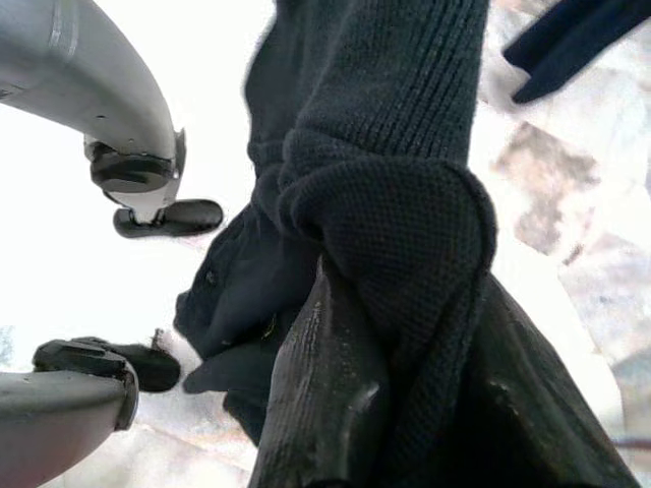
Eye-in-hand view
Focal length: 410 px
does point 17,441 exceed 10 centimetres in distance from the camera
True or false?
True.
